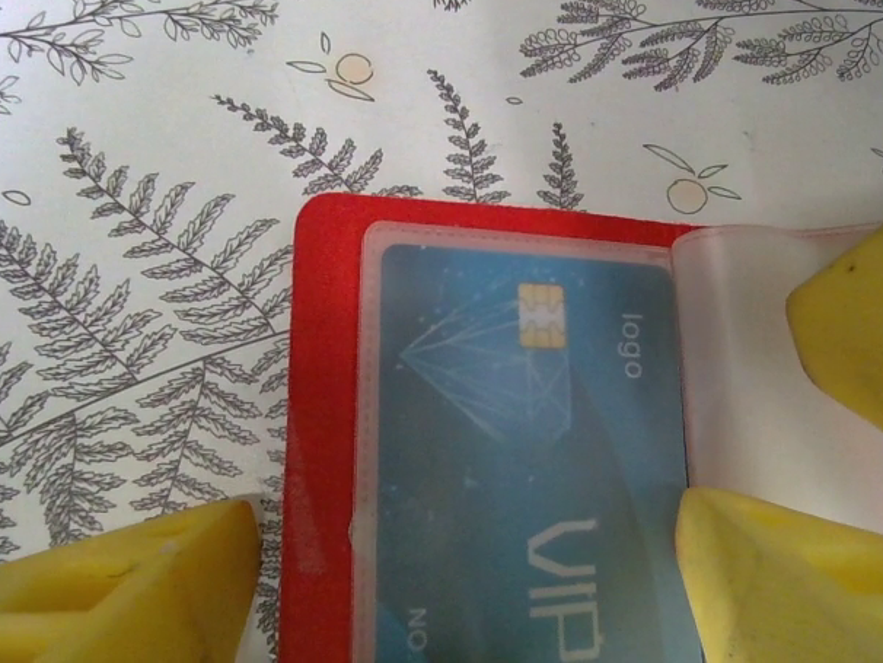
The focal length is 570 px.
(1) How far across, left or right, is the blue credit card at (532,462) from the jaws?
Solution: Approximately 0.4 inches right.
